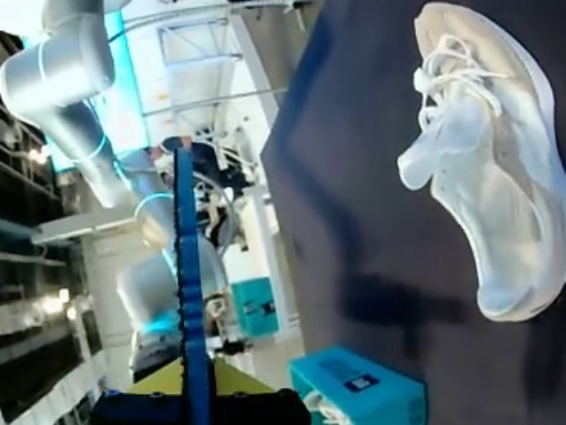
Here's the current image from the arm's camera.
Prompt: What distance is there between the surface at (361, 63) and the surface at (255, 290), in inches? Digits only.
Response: 52.6

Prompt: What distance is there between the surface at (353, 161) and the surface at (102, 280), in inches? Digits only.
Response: 259.8

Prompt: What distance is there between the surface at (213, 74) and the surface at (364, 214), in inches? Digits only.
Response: 135.3

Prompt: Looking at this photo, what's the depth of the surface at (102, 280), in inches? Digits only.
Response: 227.5

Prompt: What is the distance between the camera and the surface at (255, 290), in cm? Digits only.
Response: 161.6

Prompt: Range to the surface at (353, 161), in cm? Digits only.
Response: 57.4

